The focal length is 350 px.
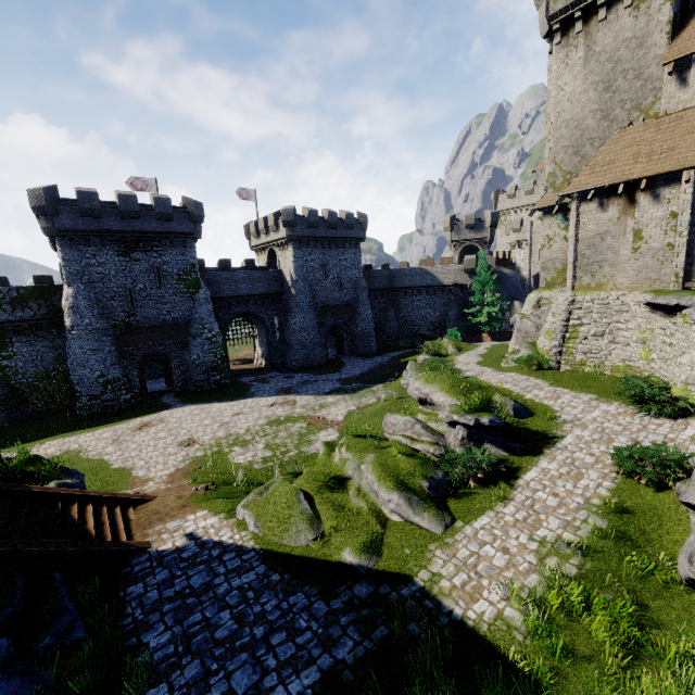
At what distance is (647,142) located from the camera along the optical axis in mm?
17922

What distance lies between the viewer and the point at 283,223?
120 ft

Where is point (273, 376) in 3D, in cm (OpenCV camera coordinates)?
(-773, 299, 3612)

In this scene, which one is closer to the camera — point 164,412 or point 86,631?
point 86,631

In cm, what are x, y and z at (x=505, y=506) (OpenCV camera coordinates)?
(444, 447, 977)

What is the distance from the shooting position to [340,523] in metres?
9.77

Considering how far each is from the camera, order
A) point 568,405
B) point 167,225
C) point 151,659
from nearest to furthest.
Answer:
point 151,659 → point 568,405 → point 167,225

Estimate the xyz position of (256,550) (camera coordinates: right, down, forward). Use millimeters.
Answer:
(-2391, 5341, 9164)

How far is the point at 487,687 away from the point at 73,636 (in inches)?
287

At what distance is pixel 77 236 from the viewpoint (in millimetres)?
26609

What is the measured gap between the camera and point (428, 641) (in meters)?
6.60

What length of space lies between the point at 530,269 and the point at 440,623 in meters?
59.0

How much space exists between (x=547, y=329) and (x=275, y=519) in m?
19.5

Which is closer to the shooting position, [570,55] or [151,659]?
[151,659]

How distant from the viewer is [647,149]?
17.8 m

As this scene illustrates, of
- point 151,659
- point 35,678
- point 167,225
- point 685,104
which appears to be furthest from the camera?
point 167,225

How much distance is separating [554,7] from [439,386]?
24981mm

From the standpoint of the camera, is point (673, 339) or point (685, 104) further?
point (685, 104)

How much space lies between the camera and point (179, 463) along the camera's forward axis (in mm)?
18172

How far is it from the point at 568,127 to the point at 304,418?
83.8 ft

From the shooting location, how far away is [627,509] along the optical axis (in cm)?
915

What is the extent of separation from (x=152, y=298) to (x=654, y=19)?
37713 millimetres

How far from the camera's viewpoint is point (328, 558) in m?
8.72
